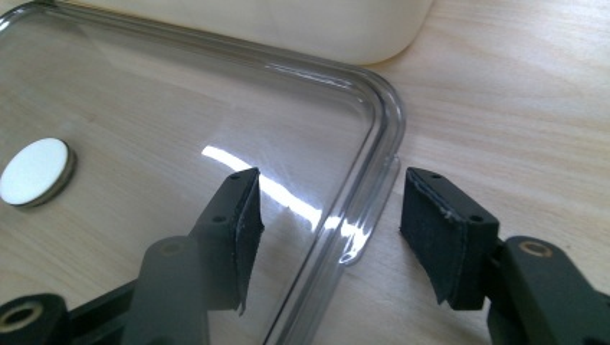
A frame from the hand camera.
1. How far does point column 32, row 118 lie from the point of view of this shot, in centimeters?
Around 17.5 centimeters.
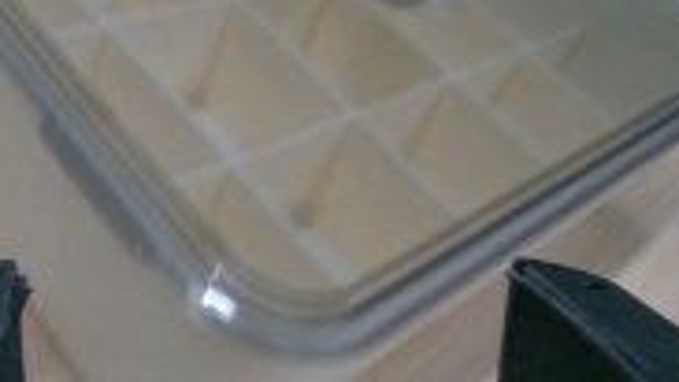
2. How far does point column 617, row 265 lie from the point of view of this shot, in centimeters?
Around 37.1 centimeters.
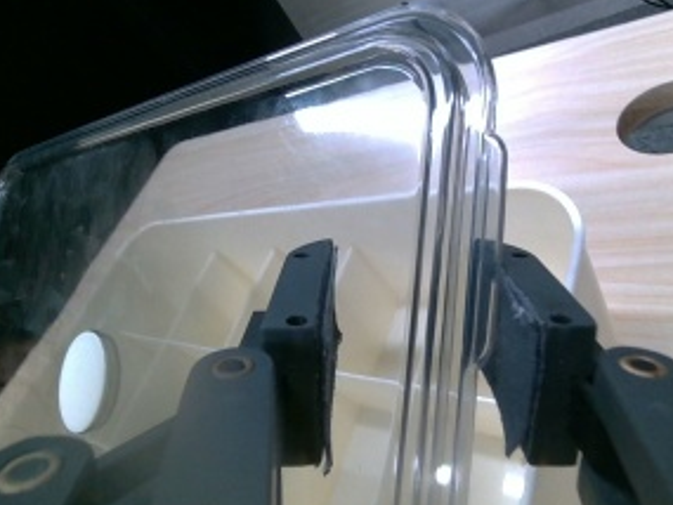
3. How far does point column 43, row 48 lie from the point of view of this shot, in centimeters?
Around 125.5 centimeters.
